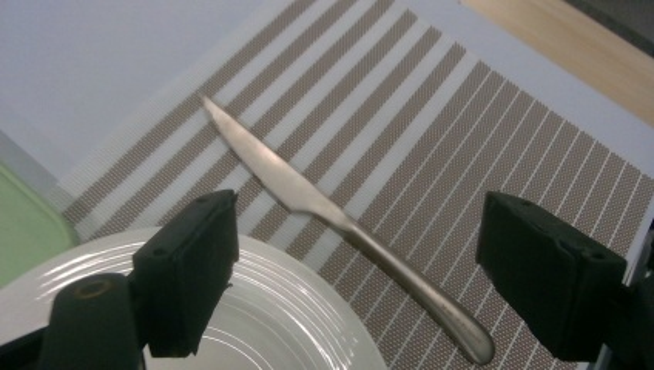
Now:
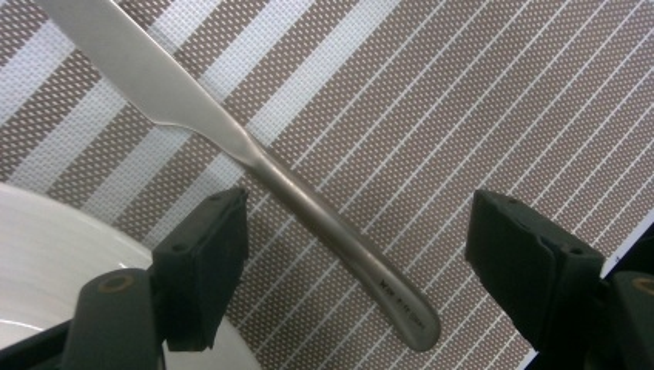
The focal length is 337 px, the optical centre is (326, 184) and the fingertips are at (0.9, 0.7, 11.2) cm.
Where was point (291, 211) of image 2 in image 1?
[374, 261]
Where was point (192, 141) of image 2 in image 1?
[311, 221]
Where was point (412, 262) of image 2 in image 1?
[461, 295]
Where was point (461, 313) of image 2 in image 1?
[508, 335]
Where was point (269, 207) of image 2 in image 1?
[360, 259]
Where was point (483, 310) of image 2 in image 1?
[524, 333]
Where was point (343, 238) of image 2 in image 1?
[408, 277]
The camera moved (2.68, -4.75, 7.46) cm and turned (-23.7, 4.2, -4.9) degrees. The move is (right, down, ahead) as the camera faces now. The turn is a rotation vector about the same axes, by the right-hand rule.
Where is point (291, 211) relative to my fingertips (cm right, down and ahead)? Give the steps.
Same point in image 1: (374, 261)
Lens distortion: small
With the camera's turn undone = (374, 261) rotated by (23.7, -4.2, 4.9) degrees = (348, 122)
Disparity in y = 122 - 211 = -89 px
Pixels from centre = 122 - 184 = -62 px
Depth = (focal length · move down - pixels from centre · move ahead) / disparity = (337 · (-4.75) - (-62) · 7.46) / (-89) = (-1600.75 - (-462.52)) / (-89) = -1138.23 / (-89) = 12.8 cm
Right of the camera = (x - centre x) · depth / focal length = (291 - 326) · 12.8 / 337 = -1.3 cm
Down from the camera = (y - centre y) · depth / focal length = (211 - 184) · 12.8 / 337 = 1.0 cm
Offset = (right, down, depth) - fingertips = (-1.3, 1.0, 12.8) - (0.9, 0.7, 11.2) = (-2.2, 0.3, 1.6) cm
If I closed now, would that point be between the fingertips? maybe
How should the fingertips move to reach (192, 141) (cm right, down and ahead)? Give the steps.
Same point in image 1: (311, 221)
Lens distortion: small
With the camera's turn undone = (311, 221) rotated by (23.7, -4.2, 4.9) degrees = (288, 75)
Disparity in x = 288 - 192 = 96 px
Pixels from centre = 288 - 326 = -38 px
Depth = (focal length · move right - pixels from centre · move ahead) / disparity = (337 · 2.68 - (-38) · 7.46) / 96 = (903.16 - (-283.48)) / 96 = 1186.64 / 96 = 12.4 cm
Right of the camera = (x - centre x) · depth / focal length = (192 - 326) · 12.4 / 337 = -4.9 cm
Down from the camera = (y - centre y) · depth / focal length = (141 - 184) · 12.4 / 337 = -1.6 cm
Offset = (right, down, depth) - fingertips = (-4.9, -1.6, 12.4) - (0.9, 0.7, 11.2) = (-5.8, -2.3, 1.2) cm
If I closed now, would that point be between the fingertips? no
